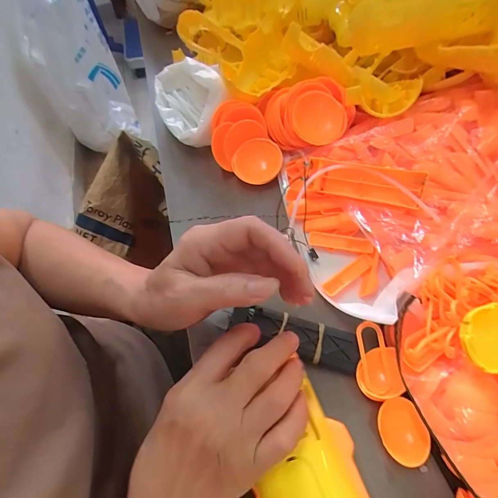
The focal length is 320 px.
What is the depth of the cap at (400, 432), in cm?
23.2
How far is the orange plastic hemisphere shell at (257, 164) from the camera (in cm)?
36.8
